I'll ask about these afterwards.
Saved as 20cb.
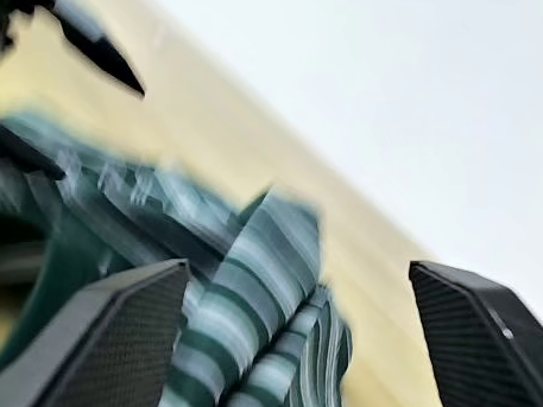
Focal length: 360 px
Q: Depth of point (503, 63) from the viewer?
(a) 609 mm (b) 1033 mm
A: (a) 609 mm
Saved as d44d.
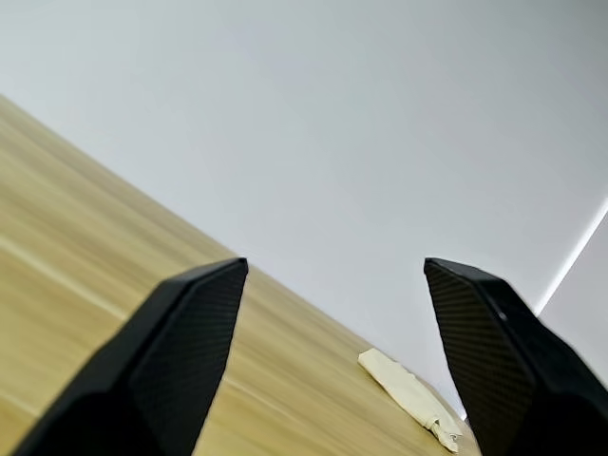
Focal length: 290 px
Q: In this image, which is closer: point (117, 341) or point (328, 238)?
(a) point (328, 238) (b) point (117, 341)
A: (b) point (117, 341)
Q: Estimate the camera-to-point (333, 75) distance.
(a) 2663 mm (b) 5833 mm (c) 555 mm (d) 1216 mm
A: (c) 555 mm
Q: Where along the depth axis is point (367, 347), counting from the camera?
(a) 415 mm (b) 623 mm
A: (b) 623 mm
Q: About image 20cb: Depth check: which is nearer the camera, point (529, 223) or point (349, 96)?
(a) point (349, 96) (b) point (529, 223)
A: (b) point (529, 223)
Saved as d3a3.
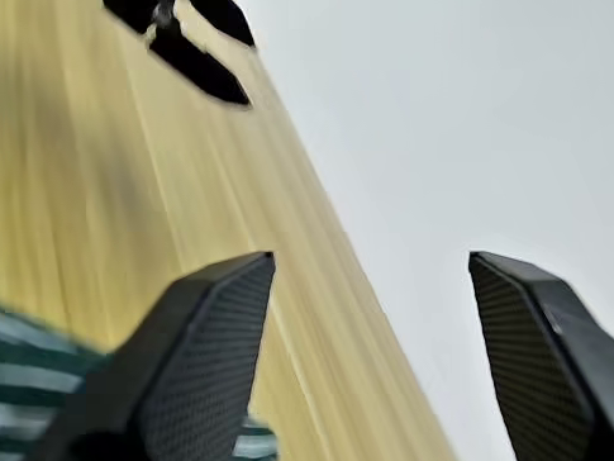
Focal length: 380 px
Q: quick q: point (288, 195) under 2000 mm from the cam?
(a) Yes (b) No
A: (a) Yes
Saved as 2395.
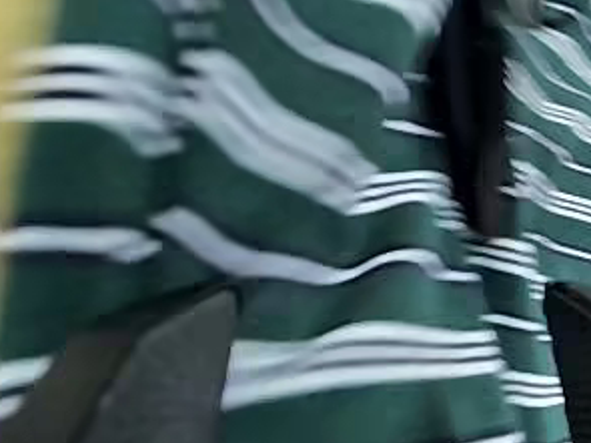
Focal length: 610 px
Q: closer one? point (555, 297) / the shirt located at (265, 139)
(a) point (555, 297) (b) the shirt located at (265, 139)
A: (a) point (555, 297)
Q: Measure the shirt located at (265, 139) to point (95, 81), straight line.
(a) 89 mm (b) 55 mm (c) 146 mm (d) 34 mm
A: (d) 34 mm
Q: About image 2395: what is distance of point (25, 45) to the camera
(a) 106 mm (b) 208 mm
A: (a) 106 mm
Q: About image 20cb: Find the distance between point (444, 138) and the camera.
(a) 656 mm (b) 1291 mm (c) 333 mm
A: (a) 656 mm
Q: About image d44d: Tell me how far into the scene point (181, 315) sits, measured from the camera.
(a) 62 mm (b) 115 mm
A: (a) 62 mm
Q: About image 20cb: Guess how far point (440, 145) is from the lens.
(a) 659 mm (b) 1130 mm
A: (a) 659 mm
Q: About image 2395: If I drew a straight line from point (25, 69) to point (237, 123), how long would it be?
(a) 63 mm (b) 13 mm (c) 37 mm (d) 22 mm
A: (c) 37 mm
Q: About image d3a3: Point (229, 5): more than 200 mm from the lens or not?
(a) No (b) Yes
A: (b) Yes
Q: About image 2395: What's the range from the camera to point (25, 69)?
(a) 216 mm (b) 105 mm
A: (b) 105 mm
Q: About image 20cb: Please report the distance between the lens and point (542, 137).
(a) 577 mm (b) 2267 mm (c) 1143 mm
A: (a) 577 mm
